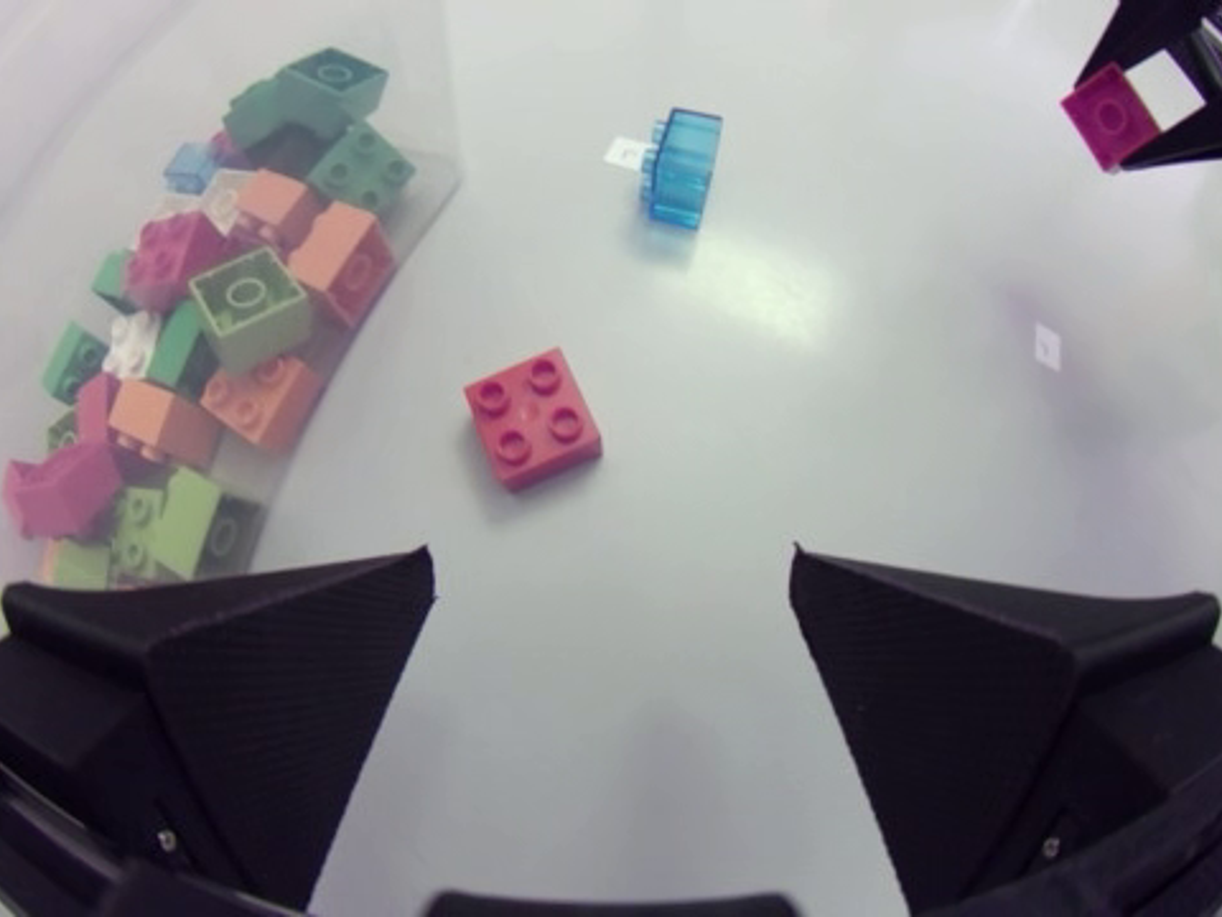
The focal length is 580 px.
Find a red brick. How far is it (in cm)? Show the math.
Position in the image: (535, 421)
Edges: (509, 368), (555, 474)
Span in pixels = √((555 - 509)² + (474 - 368)²) = 116 px
True span ≈ 3.3 cm
Distance = focal length × true span / span in pixels = 580 × 3.3 / 116 = 16.5 cm
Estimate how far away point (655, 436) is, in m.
0.181
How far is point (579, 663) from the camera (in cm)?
16.0
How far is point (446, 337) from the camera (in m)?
0.193
